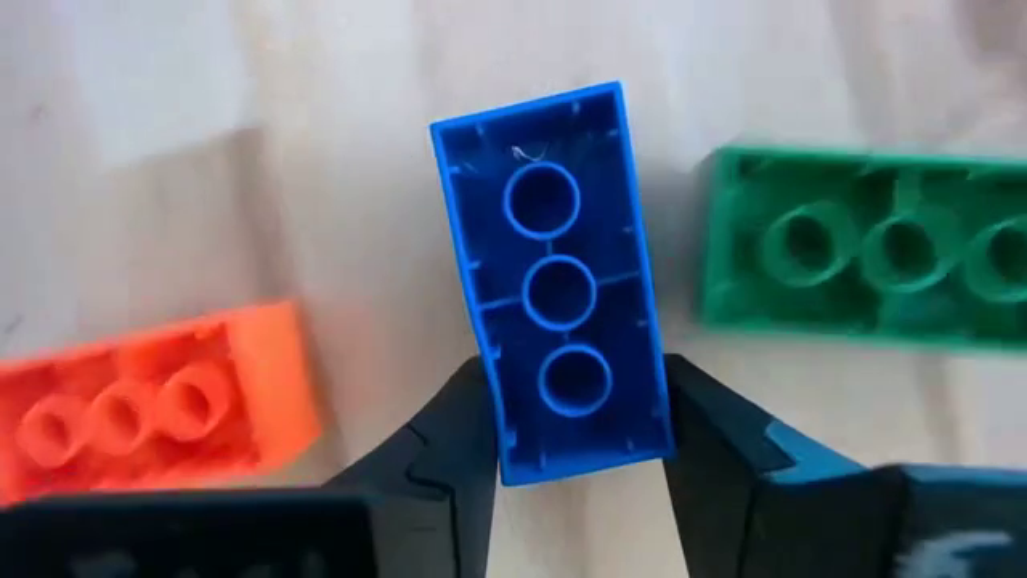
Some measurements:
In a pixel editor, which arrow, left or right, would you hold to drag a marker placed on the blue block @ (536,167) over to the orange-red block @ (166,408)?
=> left
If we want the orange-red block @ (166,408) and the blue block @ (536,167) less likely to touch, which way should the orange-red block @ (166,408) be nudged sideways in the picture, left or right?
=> left
